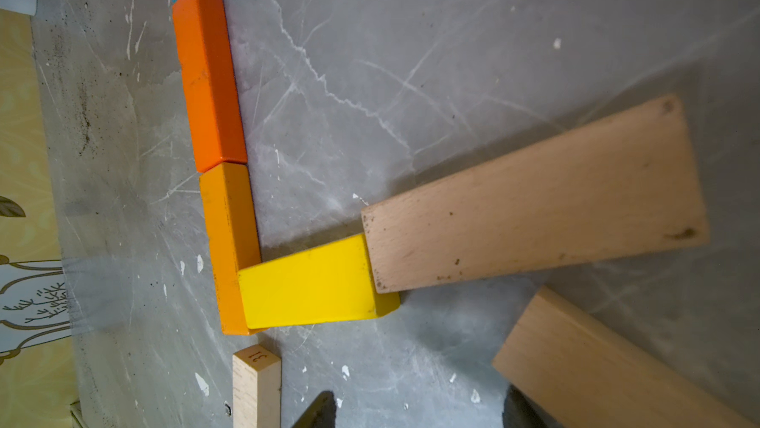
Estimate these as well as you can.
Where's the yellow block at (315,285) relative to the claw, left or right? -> Left, that's it.
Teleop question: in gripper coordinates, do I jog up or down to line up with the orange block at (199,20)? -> Move up.
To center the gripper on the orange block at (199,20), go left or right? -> Confirmed: left.
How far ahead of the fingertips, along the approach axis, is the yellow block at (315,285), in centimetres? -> Around 3.8 centimetres to go.
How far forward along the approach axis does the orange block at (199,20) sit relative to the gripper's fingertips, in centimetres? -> Roughly 12.1 centimetres.
